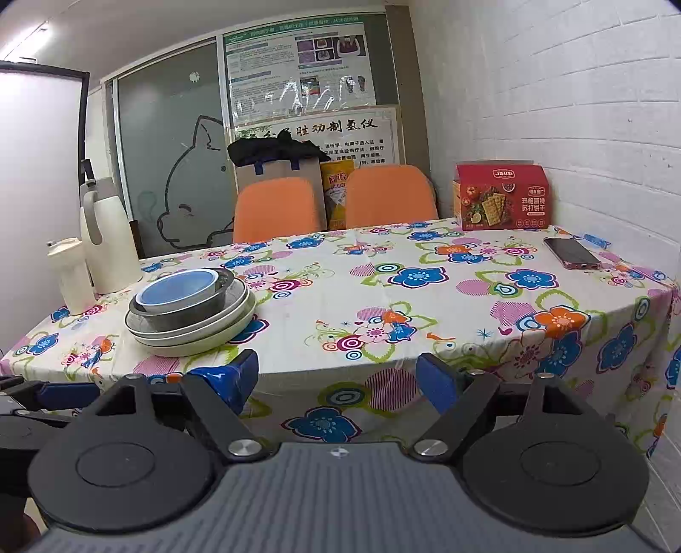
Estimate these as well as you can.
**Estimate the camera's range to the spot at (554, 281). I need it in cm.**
39.7 cm.

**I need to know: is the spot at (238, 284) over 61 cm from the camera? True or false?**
False.

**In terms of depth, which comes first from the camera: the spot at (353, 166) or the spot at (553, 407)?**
The spot at (553, 407).

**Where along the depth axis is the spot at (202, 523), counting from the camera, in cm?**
3.4 cm.

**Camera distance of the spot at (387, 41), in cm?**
139.6 cm.

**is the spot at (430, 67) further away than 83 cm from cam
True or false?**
True.

